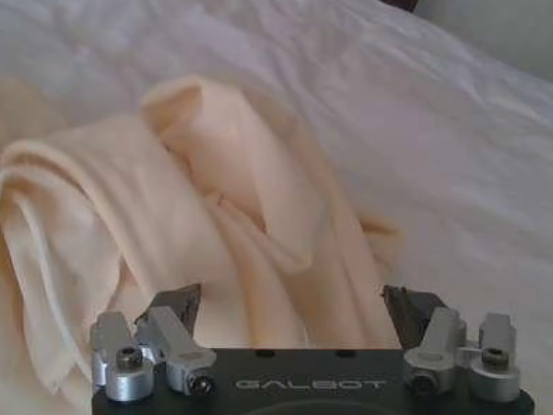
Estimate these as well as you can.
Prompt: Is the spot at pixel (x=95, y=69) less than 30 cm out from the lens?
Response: No

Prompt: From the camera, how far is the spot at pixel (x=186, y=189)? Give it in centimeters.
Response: 23.6

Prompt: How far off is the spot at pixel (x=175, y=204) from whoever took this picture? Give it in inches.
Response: 9.0

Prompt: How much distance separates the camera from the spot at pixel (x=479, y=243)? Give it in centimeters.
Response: 49.4

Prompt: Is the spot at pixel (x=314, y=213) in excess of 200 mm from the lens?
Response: Yes

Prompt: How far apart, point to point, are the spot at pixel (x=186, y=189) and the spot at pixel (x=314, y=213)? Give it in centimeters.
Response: 6.7

